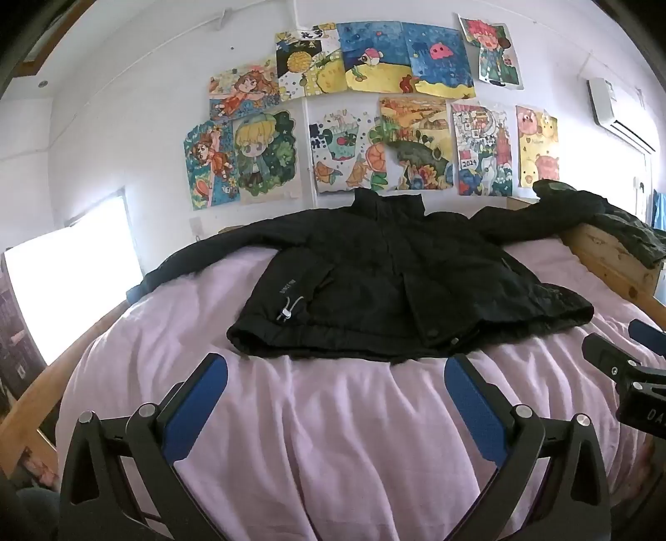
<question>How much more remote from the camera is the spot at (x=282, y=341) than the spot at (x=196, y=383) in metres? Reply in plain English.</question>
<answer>From the viewpoint, the spot at (x=282, y=341) is farther than the spot at (x=196, y=383) by approximately 0.169 meters.</answer>
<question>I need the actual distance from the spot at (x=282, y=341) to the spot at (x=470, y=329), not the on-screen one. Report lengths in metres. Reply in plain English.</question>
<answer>The spot at (x=282, y=341) and the spot at (x=470, y=329) sit about 0.197 meters from each other.</answer>
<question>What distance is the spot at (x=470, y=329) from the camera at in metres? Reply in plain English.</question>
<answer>Seen from the camera, the spot at (x=470, y=329) lies at a depth of 0.238 meters.</answer>
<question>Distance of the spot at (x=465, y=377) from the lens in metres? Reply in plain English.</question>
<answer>From the viewpoint of this photo, the spot at (x=465, y=377) is 0.089 meters away.</answer>
